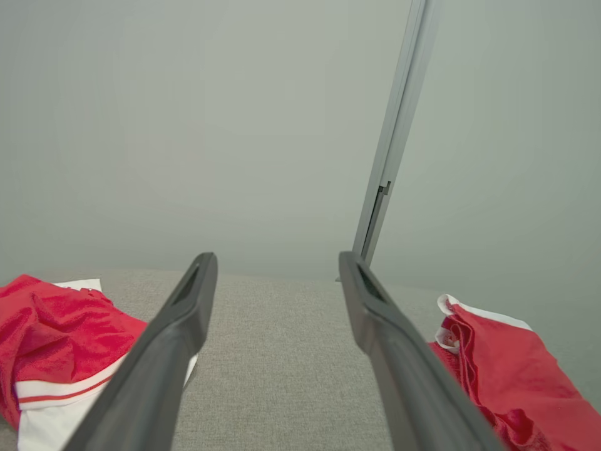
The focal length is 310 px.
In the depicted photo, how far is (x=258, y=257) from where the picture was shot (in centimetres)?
75.7

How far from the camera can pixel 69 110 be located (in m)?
0.582

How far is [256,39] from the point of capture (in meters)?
0.606

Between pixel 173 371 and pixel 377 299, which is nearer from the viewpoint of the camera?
pixel 173 371

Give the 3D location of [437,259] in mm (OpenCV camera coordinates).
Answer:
(378, 93, 859)

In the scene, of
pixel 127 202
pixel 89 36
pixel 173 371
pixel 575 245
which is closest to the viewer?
pixel 173 371

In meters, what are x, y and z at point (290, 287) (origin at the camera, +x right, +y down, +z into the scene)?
(-0.015, 0.095, 0.464)

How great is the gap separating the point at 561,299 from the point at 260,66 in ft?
3.621

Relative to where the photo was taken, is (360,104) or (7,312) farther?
(360,104)

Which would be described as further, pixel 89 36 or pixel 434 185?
pixel 434 185

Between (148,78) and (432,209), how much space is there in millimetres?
713

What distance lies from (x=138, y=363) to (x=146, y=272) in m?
0.437

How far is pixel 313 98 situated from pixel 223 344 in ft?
1.763

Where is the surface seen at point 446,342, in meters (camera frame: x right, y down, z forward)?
(0.141, 0.113, 0.297)

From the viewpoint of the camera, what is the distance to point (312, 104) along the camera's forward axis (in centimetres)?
66.6

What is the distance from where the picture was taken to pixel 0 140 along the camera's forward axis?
574 mm

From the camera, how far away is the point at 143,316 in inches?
13.16

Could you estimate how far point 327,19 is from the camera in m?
0.618

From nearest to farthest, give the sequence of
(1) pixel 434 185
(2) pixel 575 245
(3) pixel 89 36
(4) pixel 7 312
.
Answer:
(4) pixel 7 312 → (3) pixel 89 36 → (1) pixel 434 185 → (2) pixel 575 245

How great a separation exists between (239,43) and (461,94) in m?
0.501

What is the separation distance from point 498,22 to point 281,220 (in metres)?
0.639

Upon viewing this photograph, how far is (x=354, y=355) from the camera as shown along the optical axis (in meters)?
0.325

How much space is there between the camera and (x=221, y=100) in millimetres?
631
